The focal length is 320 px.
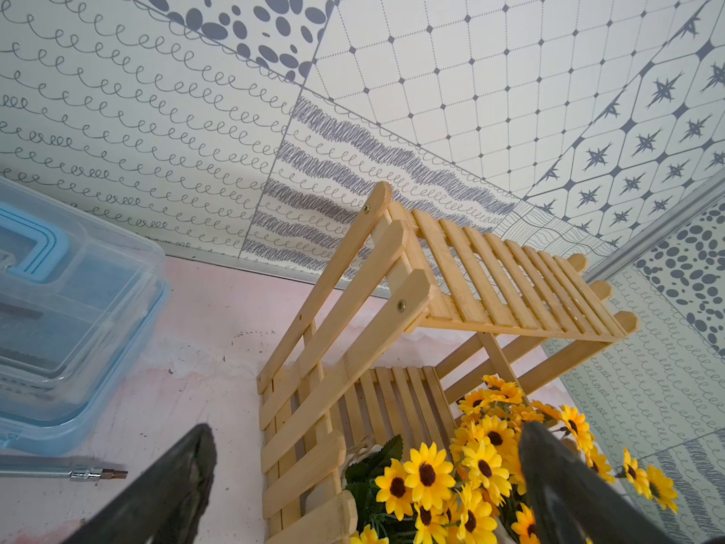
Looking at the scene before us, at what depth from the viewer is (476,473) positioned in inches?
9.00

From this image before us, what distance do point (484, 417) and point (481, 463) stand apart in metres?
0.069

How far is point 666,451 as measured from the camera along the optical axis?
64.6cm

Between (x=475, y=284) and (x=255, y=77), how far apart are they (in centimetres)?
30.9

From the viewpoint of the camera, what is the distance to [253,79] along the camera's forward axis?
346mm

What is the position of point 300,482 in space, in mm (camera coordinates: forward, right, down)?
(270, -51, 161)

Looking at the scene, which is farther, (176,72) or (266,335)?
(266,335)

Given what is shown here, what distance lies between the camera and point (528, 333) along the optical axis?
0.233 metres

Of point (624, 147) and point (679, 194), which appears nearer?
point (624, 147)

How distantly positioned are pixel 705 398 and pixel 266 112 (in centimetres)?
89.6

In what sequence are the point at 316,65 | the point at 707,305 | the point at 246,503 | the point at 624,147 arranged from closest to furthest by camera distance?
the point at 246,503 < the point at 316,65 < the point at 624,147 < the point at 707,305

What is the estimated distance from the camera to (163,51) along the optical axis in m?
0.312

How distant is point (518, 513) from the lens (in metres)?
0.254

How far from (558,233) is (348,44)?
0.546m

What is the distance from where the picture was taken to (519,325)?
0.227 metres

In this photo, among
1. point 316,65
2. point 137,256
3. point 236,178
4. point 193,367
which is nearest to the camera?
point 137,256

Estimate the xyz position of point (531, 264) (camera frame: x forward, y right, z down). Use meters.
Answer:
(0.311, 0.165, -0.007)

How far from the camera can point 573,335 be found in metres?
0.275

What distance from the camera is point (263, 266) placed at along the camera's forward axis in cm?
52.5

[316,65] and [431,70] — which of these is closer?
[316,65]

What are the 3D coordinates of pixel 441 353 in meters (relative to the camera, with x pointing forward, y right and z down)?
(0.606, 0.149, 0.142)

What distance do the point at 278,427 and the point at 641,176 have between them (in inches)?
28.66

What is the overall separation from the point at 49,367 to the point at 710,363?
97.1cm
